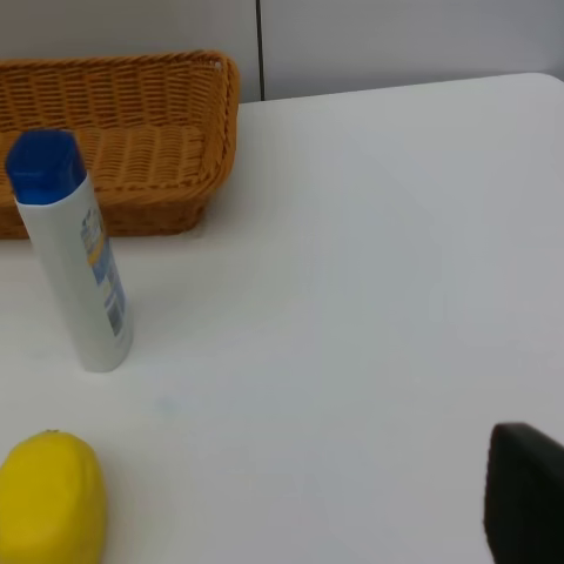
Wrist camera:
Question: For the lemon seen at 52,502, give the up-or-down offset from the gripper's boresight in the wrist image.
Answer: 16.1 cm down

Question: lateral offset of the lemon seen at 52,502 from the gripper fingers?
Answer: 8.4 cm to the left

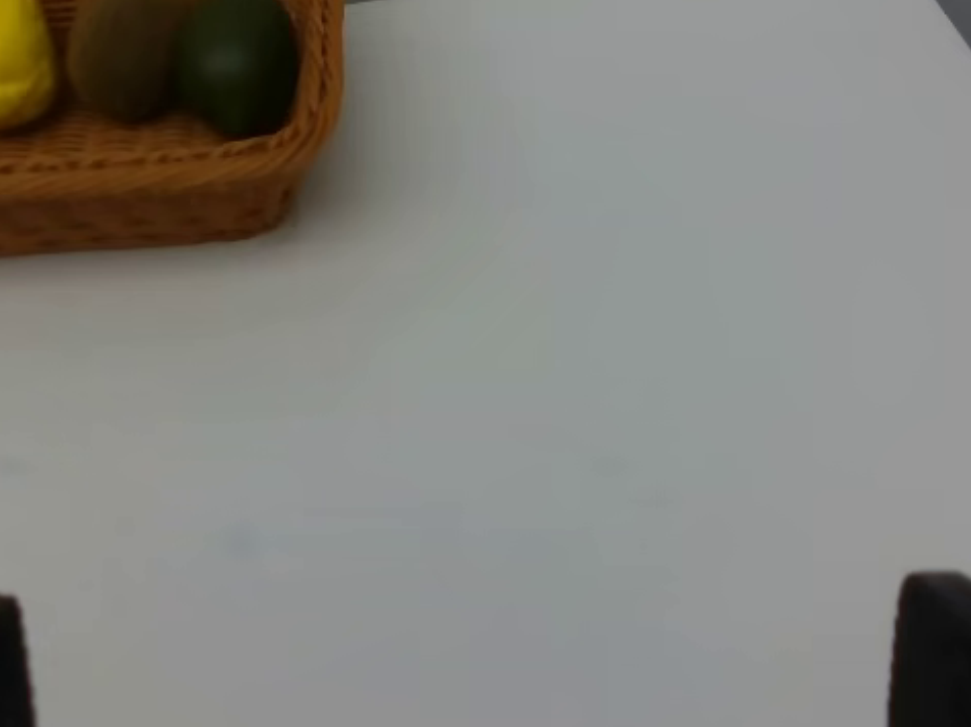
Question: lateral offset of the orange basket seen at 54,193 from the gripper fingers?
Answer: 14.7 cm to the left

